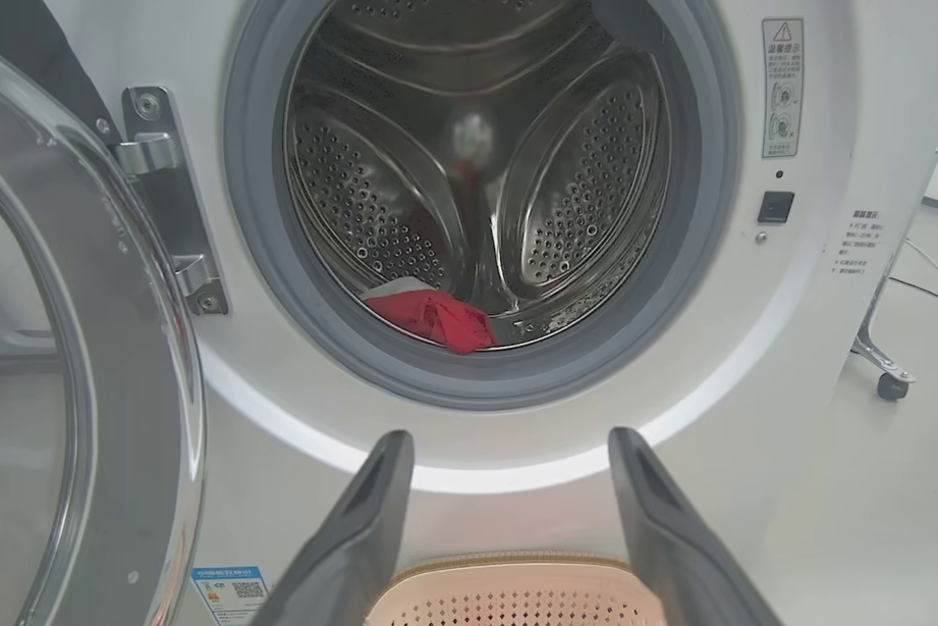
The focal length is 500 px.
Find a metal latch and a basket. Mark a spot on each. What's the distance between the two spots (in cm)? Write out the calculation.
Metal latch: at (151, 154), depth ≈ 25.4 cm
Basket: at (563, 608), depth ≈ 45.1 cm
Offset in the image plane ≈ 40.7 cm
Depth offset = 45.1 - 25.4 = 19.7 cm
Distance = √(offset in the image plane² + depth offset²) = √(40.7² + 19.7²) = 45.2 cm
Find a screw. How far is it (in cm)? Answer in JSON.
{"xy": [147, 105], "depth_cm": 26.0}
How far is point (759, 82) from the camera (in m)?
0.285
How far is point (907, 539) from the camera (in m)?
0.642
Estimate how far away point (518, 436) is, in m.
0.400
